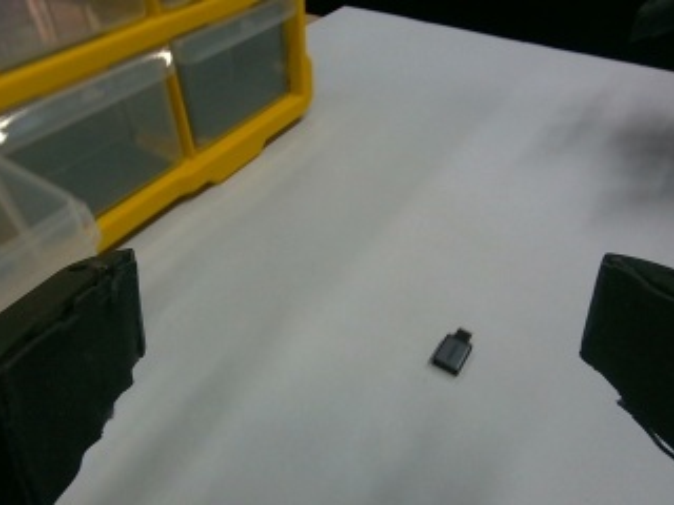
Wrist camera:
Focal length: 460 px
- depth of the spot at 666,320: 2.9 inches
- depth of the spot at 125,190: 11.3 inches
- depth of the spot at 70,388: 2.6 inches
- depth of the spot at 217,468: 7.8 inches
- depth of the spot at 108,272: 3.1 inches
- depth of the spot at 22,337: 2.3 inches
